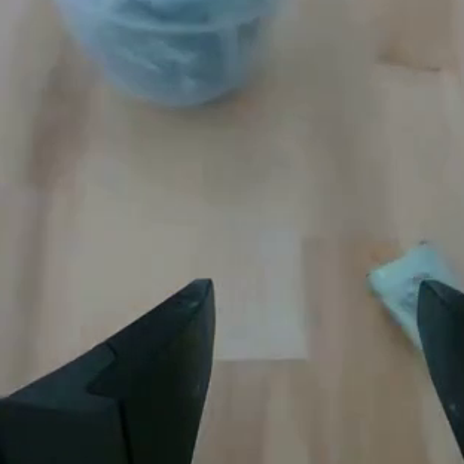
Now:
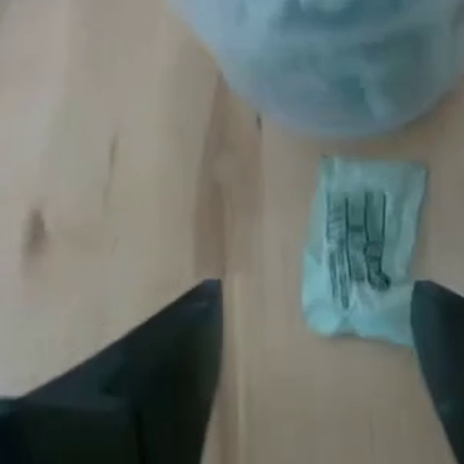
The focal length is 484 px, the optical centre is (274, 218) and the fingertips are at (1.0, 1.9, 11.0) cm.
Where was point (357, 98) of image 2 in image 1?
[172, 77]
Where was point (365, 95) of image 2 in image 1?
[178, 76]
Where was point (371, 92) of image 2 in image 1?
[182, 75]
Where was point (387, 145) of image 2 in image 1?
[190, 116]
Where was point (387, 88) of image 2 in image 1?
[194, 74]
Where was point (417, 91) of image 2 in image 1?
[213, 81]
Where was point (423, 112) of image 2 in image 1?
[215, 97]
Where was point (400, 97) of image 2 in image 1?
[202, 83]
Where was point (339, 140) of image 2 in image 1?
[154, 105]
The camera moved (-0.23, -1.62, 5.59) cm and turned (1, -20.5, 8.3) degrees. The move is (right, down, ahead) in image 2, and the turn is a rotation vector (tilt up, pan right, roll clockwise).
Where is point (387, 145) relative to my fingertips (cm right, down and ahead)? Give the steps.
Same point in image 1: (190, 116)
Lens distortion: small
With the camera's turn undone = (190, 116) rotated by (-1, 20.5, -8.3) degrees = (351, 126)
Shift in x = 351 − 387 = -36 px
Pixels from centre = 351 − 274 = 77 px
Depth = (focal length × move right − pixels from centre × move ahead) ÷ shift = (484 × (-0.23) − 77 × 5.59) ÷ (-36) = (-111.32 − 430.43) ÷ (-36) = -541.75 ÷ (-36) = 15.0 cm
Right of the camera = (x − centre x) × depth ÷ focal length = (387 − 274) × 15.0 ÷ 484 = 3.5 cm
Down from the camera = (y − centre y) × depth ÷ focal length = (145 − 218) × 15.0 ÷ 484 = -2.3 cm
Offset = (right, down, depth) − fingertips = (3.5, -2.3, 15.0) − (1.0, 1.9, 11.0) = (2.5, -4.2, 4.0) cm
Is that point where the fingertips would close? no
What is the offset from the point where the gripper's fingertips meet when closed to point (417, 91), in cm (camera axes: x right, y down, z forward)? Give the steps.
Same point in image 1: (213, 81)
Lens distortion: small
With the camera's turn undone = (213, 81) rotated by (-1, 20.5, -8.3) degrees = (369, 86)
Shift in x = 369 − 417 = -48 px
Pixels from centre = 369 − 274 = 95 px
Depth = (focal length × move right − pixels from centre × move ahead) ÷ shift = (484 × (-0.23) − 95 × 5.59) ÷ (-48) = (-111.32 − 531.05) ÷ (-48) = -642.37 ÷ (-48) = 13.4 cm
Right of the camera = (x − centre x) × depth ÷ focal length = (417 − 274) × 13.4 ÷ 484 = 4.0 cm
Down from the camera = (y − centre y) × depth ÷ focal length = (91 − 218) × 13.4 ÷ 484 = -3.5 cm
Offset = (right, down, depth) − fingertips = (4.0, -3.5, 13.4) − (1.0, 1.9, 11.0) = (3.0, -5.4, 2.4) cm
Is that point where the fingertips would close? no
